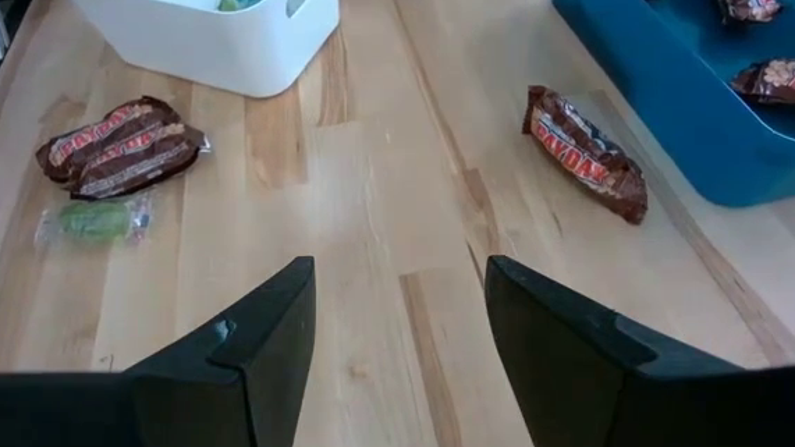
Seen from the wrist camera, the blue tray seen at (741, 148) is offset from the fingertips by 7.0 inches right.
Counting only the direction the gripper points, the blue tray seen at (741, 148) is ahead of the jaw tips by 5.1 inches.
